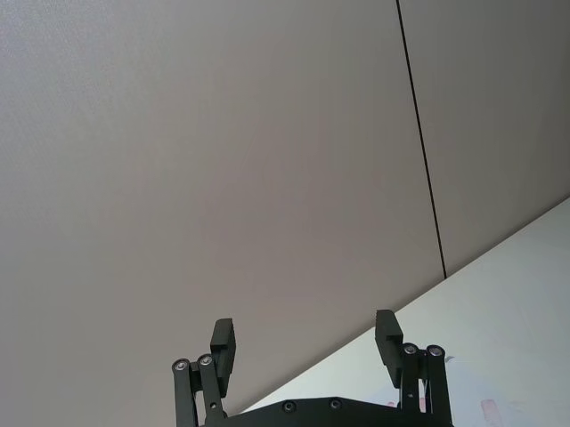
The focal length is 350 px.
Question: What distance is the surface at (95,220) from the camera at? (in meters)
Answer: 0.312m

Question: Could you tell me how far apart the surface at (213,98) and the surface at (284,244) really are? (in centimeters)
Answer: 17.7cm

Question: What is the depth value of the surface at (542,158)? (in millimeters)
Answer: 627mm

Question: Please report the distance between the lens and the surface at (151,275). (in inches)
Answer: 13.5in

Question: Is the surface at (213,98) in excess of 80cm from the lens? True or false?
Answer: false

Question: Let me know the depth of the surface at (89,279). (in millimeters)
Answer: 317mm

